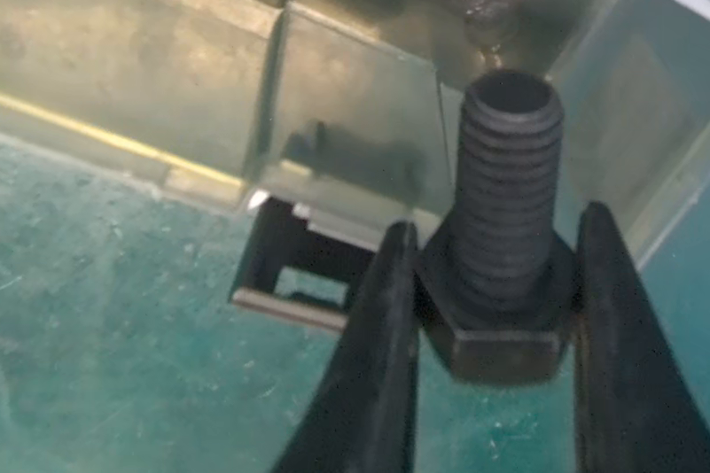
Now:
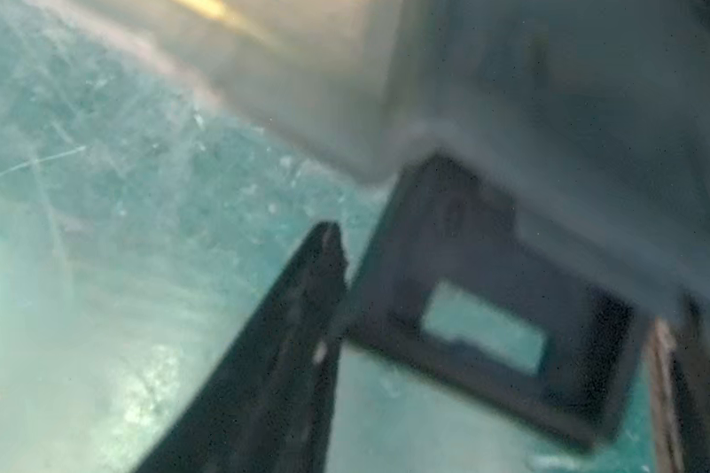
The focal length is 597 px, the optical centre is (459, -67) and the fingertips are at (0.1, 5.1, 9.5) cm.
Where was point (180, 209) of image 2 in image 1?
[105, 309]
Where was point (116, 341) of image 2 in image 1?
[54, 446]
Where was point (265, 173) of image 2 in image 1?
[173, 261]
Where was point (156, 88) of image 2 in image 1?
[82, 214]
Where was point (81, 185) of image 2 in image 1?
[18, 310]
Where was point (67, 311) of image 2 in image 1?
[6, 430]
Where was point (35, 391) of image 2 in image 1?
out of view
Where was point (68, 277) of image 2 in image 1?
[5, 397]
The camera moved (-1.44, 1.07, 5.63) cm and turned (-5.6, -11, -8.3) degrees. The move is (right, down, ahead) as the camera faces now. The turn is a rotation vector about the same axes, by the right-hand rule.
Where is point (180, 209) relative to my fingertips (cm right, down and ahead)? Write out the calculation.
In image 1: (105, 309)
Lens distortion: small, but non-square pixels can throw off triangulation
Estimated depth ≈ 11.5 cm
Right of the camera ≈ -5.4 cm
Down from the camera ≈ 5.0 cm
Offset = (right, down, depth) − fingertips = (-5.4, 5.0, 11.5) − (0.1, 5.1, 9.5) = (-5.5, -0.1, 2.0) cm
Between the fingers? no
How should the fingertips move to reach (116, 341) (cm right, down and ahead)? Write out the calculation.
In image 1: (54, 446)
Lens distortion: small, but non-square pixels can throw off triangulation
Estimated depth ≈ 13.6 cm
Right of the camera ≈ -7.9 cm
Down from the camera ≈ 8.7 cm
Offset = (right, down, depth) − fingertips = (-7.9, 8.7, 13.6) − (0.1, 5.1, 9.5) = (-8.0, 3.6, 4.1) cm
Between the fingers? no
